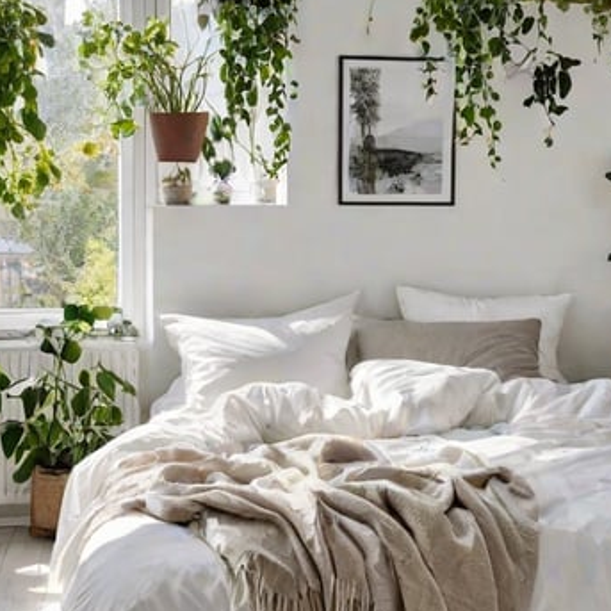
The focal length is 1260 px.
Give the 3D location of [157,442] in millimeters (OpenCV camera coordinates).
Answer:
(-433, 403, 3731)

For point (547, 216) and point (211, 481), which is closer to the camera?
point (211, 481)

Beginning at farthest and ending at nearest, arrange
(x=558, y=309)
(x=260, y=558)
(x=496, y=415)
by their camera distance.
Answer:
1. (x=558, y=309)
2. (x=496, y=415)
3. (x=260, y=558)

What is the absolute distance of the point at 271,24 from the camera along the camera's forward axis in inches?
185

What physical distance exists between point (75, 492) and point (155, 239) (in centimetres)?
135

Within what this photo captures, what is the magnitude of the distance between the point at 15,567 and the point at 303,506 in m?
1.70

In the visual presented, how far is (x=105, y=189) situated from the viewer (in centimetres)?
515

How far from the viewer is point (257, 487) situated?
10.6 ft

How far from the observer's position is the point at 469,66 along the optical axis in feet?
15.9

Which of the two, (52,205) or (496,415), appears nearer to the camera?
(496,415)

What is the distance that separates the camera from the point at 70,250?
5.13m

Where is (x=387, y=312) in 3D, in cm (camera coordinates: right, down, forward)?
(33, 3, 503)

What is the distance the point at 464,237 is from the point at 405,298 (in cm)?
37

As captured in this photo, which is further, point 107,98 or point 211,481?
point 107,98

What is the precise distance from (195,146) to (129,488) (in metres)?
1.88

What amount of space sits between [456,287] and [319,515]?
2227mm

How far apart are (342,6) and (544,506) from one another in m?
2.47

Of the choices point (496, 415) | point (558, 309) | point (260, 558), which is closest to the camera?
point (260, 558)

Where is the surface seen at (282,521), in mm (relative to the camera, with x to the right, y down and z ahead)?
(-54, 507, 2966)

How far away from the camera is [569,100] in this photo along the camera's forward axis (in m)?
5.03

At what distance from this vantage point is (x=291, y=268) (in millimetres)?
4957

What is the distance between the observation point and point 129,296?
5175 mm

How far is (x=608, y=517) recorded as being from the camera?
305 centimetres
